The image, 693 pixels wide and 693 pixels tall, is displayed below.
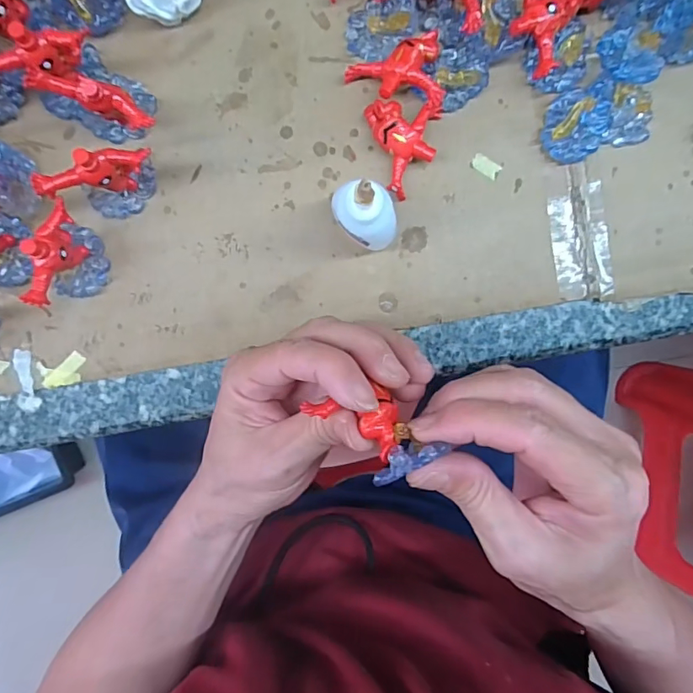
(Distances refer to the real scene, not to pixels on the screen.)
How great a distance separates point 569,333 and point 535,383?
10.6 cm

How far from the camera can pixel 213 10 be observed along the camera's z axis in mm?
255

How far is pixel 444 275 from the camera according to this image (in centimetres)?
26.3

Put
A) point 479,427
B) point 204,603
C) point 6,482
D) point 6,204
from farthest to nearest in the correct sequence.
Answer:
point 6,482
point 204,603
point 6,204
point 479,427

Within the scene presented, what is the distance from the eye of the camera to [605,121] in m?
0.249

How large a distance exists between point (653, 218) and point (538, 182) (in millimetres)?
63

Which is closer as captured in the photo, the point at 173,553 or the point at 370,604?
the point at 173,553

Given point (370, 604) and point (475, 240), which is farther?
point (370, 604)

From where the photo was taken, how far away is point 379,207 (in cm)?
20.3

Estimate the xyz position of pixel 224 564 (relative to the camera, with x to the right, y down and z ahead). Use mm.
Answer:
(-64, 114, 259)

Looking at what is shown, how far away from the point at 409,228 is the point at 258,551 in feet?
0.904

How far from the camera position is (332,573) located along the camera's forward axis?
1.126 ft

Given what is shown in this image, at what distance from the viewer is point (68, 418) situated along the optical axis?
0.905 ft

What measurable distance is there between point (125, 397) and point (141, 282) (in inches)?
2.55

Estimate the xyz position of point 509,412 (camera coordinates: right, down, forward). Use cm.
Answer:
(5.6, 2.3, 16.9)

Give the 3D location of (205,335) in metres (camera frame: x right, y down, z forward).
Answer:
(-0.076, -0.006, 0.267)

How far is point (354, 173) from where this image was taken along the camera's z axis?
260mm

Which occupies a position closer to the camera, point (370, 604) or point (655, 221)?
point (655, 221)

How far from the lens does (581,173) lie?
0.258m

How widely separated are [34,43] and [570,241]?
271 millimetres

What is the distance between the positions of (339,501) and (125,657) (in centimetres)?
17.8

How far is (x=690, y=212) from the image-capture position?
0.258 meters

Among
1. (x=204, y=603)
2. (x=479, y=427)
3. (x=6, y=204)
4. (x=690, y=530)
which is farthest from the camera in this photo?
(x=690, y=530)
